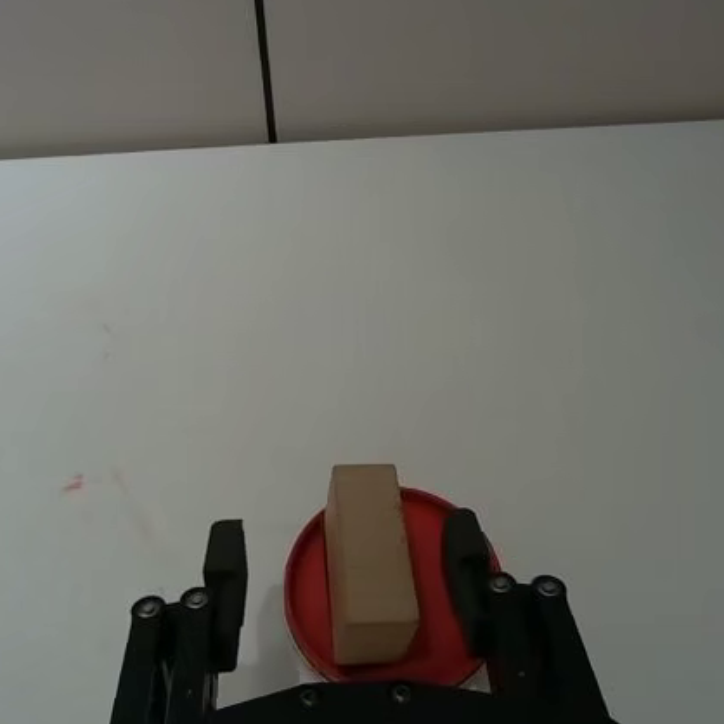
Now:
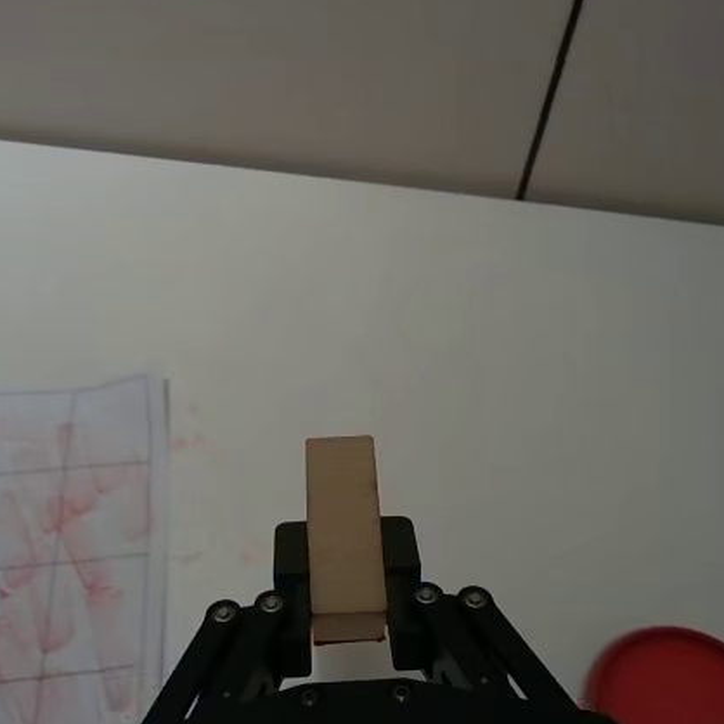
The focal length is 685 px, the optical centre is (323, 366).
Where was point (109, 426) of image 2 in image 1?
out of view
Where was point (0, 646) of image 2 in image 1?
out of view
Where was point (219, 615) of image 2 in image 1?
on the gripper
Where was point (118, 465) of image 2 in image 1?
out of view
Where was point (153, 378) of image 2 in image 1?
out of view
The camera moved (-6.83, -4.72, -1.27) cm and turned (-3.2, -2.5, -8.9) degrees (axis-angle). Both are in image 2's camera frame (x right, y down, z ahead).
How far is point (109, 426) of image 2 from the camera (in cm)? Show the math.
In image 1: out of view, so can't triangulate
Depth by eye ≈ 28.0 cm
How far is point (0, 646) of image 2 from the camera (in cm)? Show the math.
In image 1: out of view, so can't triangulate
Depth by eye ≈ 22.4 cm
